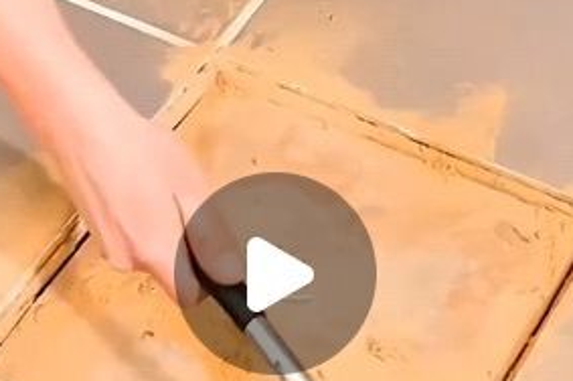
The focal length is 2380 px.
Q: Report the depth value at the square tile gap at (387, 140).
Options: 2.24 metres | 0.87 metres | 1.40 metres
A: 1.40 metres
